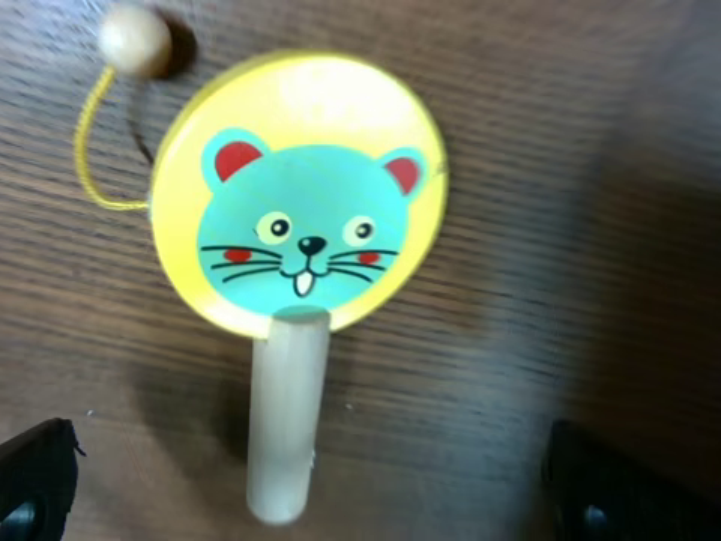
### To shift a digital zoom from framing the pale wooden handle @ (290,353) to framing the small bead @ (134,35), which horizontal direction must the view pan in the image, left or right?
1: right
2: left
2

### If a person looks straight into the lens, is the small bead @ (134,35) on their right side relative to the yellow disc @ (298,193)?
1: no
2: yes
2

